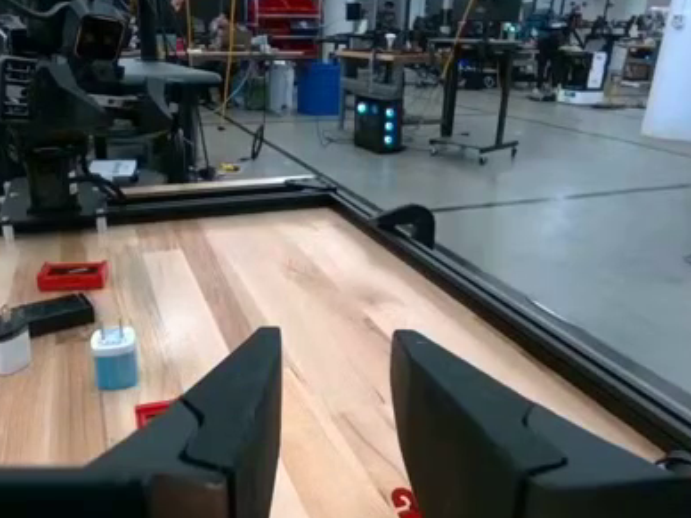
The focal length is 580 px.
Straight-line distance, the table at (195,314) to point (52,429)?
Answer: 17.5cm.
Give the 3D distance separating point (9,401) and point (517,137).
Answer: 538.2cm.
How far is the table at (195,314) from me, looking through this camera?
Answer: 50.5cm.
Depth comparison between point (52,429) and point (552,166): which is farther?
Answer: Point (552,166).
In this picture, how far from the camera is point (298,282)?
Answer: 58.5cm.
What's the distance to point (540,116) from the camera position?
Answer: 554.4cm.
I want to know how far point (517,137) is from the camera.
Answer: 532.6cm.
